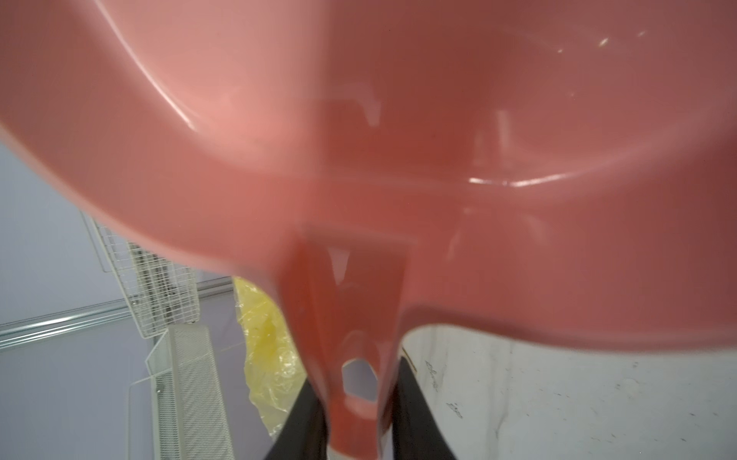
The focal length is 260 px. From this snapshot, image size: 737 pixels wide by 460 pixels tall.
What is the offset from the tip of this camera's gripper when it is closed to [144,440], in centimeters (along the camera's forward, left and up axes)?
(33.2, 35.6, -27.9)

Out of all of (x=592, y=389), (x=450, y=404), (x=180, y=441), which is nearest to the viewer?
(x=592, y=389)

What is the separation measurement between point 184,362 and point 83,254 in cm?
27.1

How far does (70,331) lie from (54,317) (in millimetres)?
36

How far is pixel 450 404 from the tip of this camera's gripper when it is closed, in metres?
0.42

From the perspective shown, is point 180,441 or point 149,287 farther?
point 149,287

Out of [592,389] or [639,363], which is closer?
[639,363]

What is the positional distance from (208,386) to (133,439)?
159 millimetres

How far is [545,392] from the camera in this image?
301mm

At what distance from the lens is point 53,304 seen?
49.0 centimetres

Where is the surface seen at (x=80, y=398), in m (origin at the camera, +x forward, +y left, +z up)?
(0.447, 0.486, -0.278)

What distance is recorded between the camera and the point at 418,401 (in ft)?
0.23

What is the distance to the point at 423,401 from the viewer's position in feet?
0.24

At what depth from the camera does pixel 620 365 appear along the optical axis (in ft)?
0.80

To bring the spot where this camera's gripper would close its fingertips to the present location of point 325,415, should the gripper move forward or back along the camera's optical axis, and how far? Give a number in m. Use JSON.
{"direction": "back", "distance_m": 0.018}

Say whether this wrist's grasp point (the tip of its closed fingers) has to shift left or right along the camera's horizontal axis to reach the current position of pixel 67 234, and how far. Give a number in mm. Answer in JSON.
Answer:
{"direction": "left", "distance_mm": 485}

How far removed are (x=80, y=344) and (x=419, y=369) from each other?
2.132 ft

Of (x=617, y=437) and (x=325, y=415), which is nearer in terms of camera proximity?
(x=325, y=415)

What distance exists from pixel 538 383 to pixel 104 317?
2.537 feet

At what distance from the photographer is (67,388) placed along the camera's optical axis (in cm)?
45.2

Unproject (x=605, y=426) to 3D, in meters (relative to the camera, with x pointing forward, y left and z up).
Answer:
(0.259, -0.245, -0.187)

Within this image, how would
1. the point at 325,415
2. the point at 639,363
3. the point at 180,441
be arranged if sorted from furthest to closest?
the point at 180,441 → the point at 639,363 → the point at 325,415

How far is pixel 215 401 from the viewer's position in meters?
0.41

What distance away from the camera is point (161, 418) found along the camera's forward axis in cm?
44.4

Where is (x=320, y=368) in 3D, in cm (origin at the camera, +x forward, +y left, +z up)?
(7.7, 1.2, -3.9)

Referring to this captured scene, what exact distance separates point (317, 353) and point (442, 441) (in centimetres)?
3.8

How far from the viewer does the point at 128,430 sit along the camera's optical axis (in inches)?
16.83
